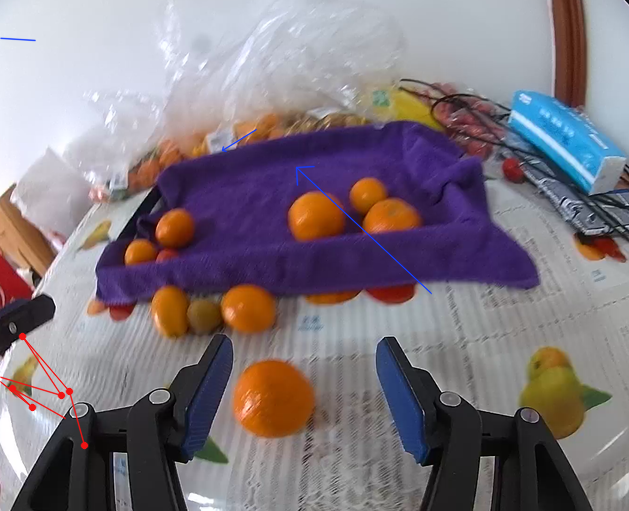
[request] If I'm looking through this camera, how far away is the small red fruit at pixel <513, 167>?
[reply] 0.254 meters
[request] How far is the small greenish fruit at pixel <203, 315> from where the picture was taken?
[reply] 0.189 meters
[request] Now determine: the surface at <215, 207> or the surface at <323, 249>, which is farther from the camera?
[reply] the surface at <215, 207>
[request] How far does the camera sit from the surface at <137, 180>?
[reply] 0.397 meters
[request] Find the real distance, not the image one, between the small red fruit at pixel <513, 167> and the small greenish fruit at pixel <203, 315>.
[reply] 0.335 meters
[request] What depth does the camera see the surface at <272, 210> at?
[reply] 0.282 meters
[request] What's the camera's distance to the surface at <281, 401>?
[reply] 0.122 meters
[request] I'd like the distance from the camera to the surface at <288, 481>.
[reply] 0.115 meters
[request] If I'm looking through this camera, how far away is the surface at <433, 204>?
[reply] 0.235 meters
